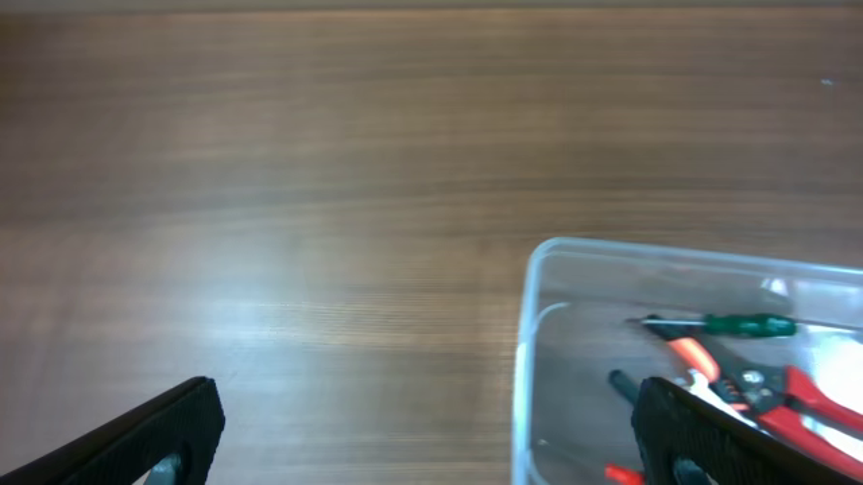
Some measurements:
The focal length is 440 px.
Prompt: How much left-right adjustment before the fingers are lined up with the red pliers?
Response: Right: 25.4 centimeters

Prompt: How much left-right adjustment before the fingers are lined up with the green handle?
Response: Right: 25.0 centimeters

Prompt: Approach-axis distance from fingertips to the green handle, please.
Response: 20.9 centimeters

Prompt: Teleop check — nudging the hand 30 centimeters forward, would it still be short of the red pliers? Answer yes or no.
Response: No

